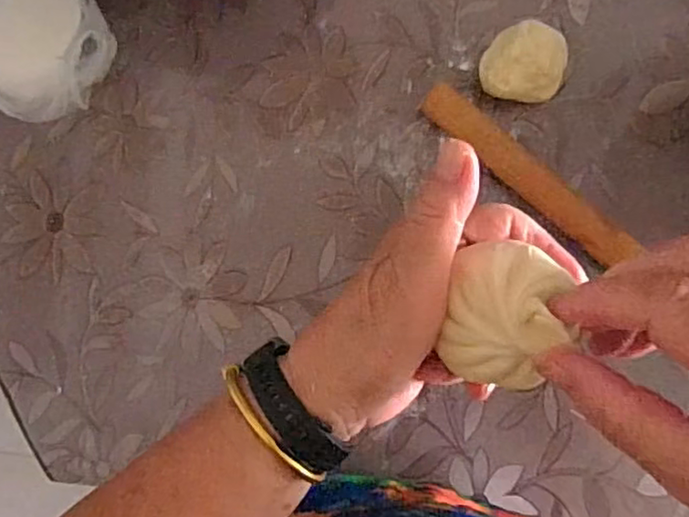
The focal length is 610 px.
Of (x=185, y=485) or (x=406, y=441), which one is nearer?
(x=185, y=485)

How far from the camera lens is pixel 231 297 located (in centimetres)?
51.5

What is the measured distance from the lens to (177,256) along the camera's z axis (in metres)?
0.517

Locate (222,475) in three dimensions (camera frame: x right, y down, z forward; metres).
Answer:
(-0.051, 0.089, 0.253)

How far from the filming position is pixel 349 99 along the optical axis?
20.38 inches

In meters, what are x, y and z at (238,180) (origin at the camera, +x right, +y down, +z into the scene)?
(-0.091, -0.067, 0.518)

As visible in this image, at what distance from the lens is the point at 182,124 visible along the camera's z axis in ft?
1.721

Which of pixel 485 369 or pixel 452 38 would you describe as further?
pixel 452 38

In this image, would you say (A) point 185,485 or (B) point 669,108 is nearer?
(A) point 185,485

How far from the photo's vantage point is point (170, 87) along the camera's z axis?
20.75 inches

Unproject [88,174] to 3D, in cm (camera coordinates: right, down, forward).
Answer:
(-22.8, -7.5, 52.6)

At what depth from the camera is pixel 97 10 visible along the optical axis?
0.492 metres

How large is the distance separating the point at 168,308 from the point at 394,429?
21.3cm

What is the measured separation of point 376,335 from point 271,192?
29.3cm

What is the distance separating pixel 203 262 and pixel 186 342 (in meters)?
0.070

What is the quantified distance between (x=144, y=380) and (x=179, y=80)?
0.263m

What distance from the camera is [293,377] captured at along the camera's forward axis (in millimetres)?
264

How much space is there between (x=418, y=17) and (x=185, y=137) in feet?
0.735

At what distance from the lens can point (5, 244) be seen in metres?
0.522

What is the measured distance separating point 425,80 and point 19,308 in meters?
0.403

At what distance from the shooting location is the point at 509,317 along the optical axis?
24.3cm
